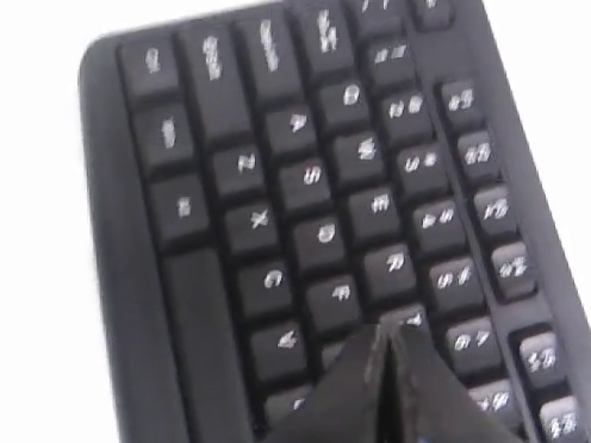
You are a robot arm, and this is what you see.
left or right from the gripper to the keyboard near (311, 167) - left
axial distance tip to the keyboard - 0.083 metres
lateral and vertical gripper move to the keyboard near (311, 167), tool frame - left: 0.023 metres, up: 0.028 metres
